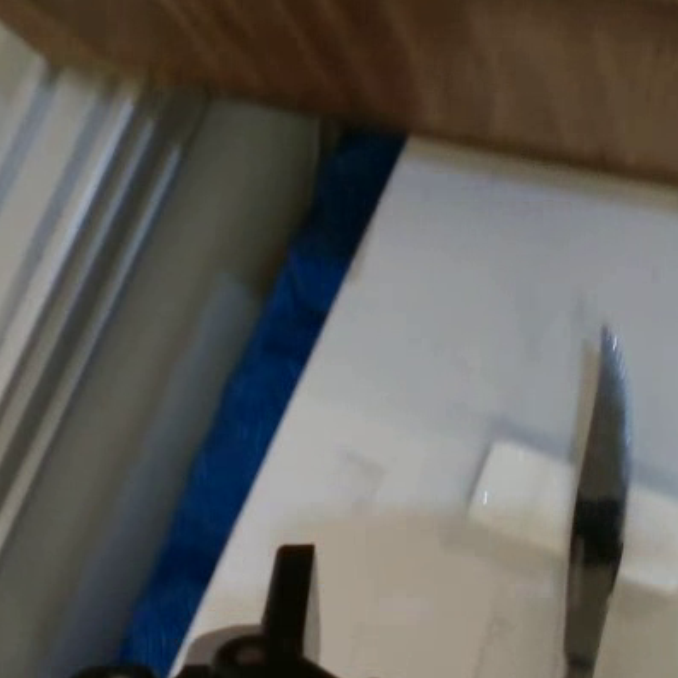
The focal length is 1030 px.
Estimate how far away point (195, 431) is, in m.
0.658
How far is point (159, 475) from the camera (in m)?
0.642
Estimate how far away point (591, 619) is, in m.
0.353
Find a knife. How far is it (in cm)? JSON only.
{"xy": [596, 494], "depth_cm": 35.6}
